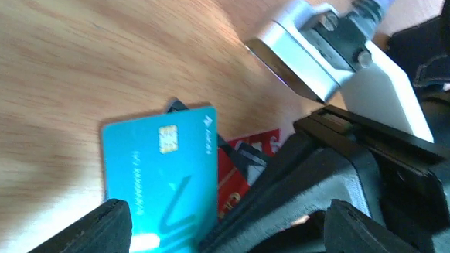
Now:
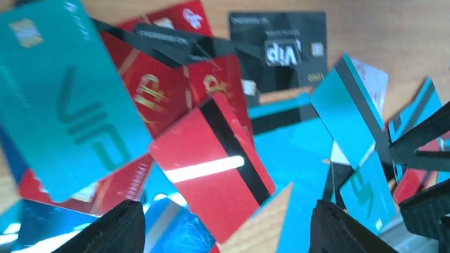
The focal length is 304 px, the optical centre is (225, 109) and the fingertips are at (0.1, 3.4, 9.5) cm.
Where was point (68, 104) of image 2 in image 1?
[171, 214]
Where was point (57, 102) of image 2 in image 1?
[164, 212]
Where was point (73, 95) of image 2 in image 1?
[177, 206]
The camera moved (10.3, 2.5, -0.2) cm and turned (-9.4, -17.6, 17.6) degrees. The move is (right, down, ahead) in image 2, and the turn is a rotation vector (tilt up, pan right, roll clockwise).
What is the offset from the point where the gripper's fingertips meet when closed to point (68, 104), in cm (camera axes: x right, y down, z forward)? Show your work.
In image 1: (171, 214)
Lens distortion: small
Without the rotation = (171, 214) rotated by (9.4, 17.6, -17.6) degrees = (290, 158)
Shift in x = 290 − 68 = 222 px
Pixels from centre = 290 − 225 = 65 px
Depth = (focal length × move right − pixels from centre × move ahead) / shift = (304 × 10.3 − 65 × (-0.2)) / 222 = (3131.2 − (-13)) / 222 = 3144.2 / 222 = 14.2 cm
Right of the camera = (x − centre x) × depth / focal length = (68 − 225) × 14.2 / 304 = -7.3 cm
Down from the camera = (y − centre y) × depth / focal length = (104 − 109) × 14.2 / 304 = -0.2 cm
Offset = (right, down, depth) − fingertips = (-7.3, -0.2, 14.2) − (0.1, 3.4, 9.5) = (-7.4, -3.6, 4.7) cm
Between the fingers? no
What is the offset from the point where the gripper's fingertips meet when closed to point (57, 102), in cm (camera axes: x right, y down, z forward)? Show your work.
In image 1: (164, 212)
Lens distortion: small
Without the rotation = (164, 212) rotated by (9.4, 17.6, -17.6) degrees = (283, 158)
Shift in x = 283 − 57 = 226 px
Pixels from centre = 283 − 225 = 58 px
Depth = (focal length × move right − pixels from centre × move ahead) / shift = (304 × 10.3 − 58 × (-0.2)) / 226 = (3131.2 − (-11.6)) / 226 = 3142.8 / 226 = 13.9 cm
Right of the camera = (x − centre x) × depth / focal length = (57 − 225) × 13.9 / 304 = -7.7 cm
Down from the camera = (y − centre y) × depth / focal length = (102 − 109) × 13.9 / 304 = -0.3 cm
Offset = (right, down, depth) − fingertips = (-7.7, -0.3, 13.9) − (0.1, 3.4, 9.5) = (-7.8, -3.7, 4.4) cm
Between the fingers? no
